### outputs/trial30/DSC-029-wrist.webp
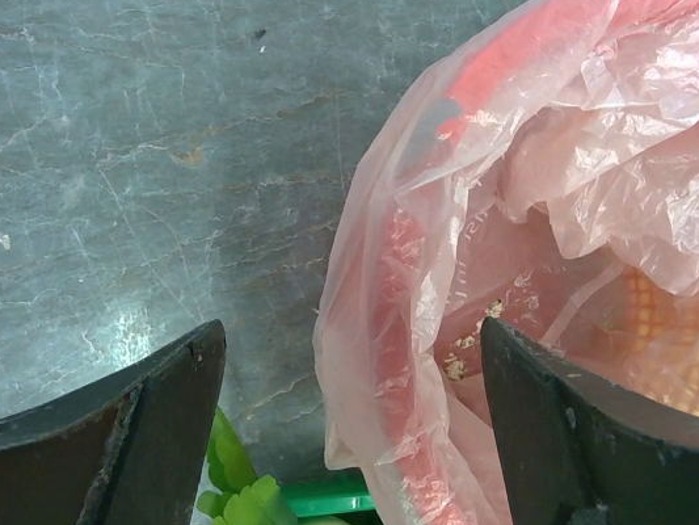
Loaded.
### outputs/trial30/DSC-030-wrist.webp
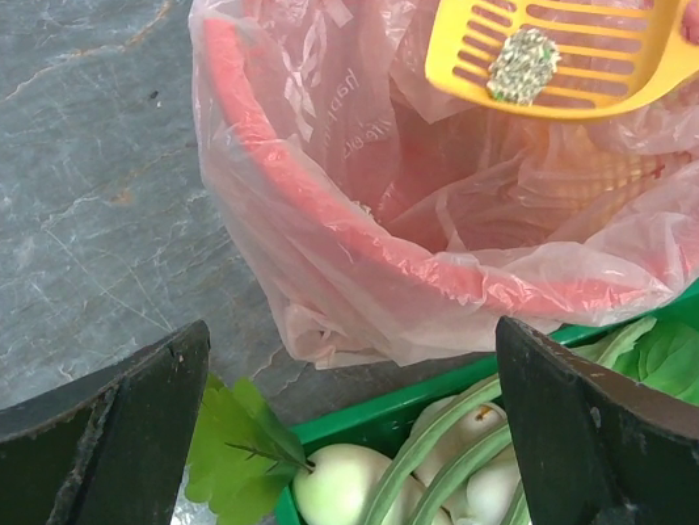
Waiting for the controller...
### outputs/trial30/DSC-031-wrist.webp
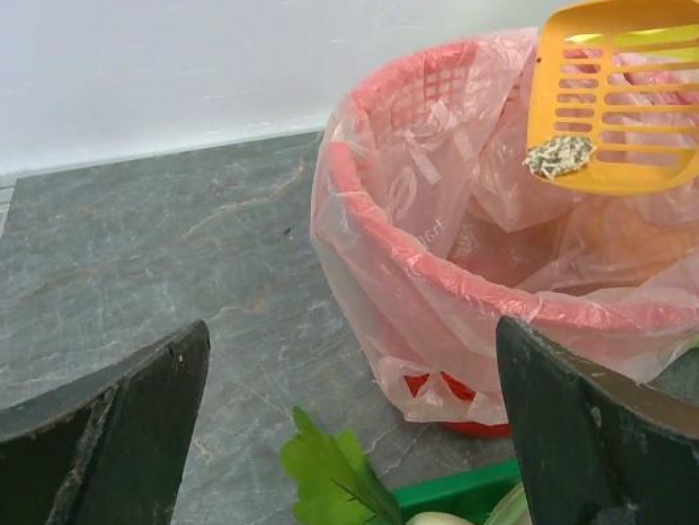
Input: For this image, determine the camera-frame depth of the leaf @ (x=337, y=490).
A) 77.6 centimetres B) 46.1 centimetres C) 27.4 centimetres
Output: C)
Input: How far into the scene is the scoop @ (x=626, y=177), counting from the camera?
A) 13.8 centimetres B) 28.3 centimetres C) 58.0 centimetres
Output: B)
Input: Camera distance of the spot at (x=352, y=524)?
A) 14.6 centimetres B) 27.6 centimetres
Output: B)
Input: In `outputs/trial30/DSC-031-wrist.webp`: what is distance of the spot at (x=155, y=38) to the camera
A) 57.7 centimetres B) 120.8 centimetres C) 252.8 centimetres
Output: A)
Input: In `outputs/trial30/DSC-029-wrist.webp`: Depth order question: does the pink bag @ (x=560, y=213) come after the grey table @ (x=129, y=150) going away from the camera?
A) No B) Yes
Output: A)
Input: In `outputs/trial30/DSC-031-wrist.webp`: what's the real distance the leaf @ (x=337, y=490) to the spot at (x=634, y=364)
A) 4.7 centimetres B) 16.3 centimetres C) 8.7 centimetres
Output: B)
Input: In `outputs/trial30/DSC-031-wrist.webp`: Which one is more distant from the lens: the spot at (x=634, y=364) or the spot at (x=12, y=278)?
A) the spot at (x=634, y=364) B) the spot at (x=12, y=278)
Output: B)
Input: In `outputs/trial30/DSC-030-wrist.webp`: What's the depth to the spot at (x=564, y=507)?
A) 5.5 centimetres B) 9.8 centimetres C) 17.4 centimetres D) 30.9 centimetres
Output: B)
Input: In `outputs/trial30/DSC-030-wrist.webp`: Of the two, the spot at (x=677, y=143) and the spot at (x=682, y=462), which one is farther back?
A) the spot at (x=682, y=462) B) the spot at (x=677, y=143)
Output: B)
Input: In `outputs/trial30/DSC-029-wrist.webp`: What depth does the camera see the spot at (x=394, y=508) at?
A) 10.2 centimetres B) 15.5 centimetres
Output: B)
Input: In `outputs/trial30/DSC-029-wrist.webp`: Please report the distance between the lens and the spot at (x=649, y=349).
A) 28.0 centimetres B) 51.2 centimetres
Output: A)
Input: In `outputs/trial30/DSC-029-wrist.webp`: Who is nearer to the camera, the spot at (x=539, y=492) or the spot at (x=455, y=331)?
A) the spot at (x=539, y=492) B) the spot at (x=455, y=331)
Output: A)
